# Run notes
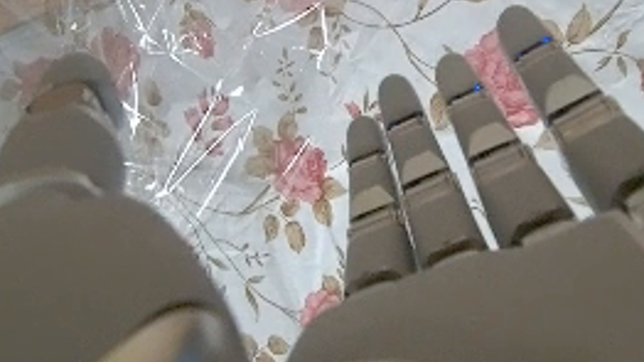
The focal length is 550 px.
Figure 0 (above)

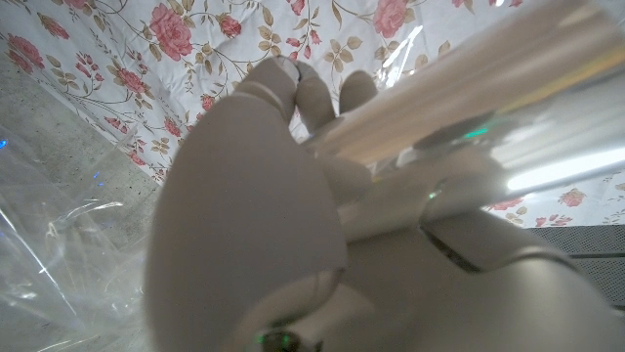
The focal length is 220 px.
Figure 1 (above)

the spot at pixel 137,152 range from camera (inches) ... 26.2
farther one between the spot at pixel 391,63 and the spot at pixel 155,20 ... spot at pixel 155,20
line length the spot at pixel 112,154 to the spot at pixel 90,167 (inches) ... 3.1
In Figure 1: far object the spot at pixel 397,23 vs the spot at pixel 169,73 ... spot at pixel 169,73
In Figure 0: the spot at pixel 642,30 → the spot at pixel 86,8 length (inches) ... 19.8
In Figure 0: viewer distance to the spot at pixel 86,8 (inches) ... 21.4
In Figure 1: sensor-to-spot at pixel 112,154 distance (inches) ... 31.0
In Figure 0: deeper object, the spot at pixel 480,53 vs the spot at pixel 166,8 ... spot at pixel 166,8
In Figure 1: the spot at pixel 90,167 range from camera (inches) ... 28.7
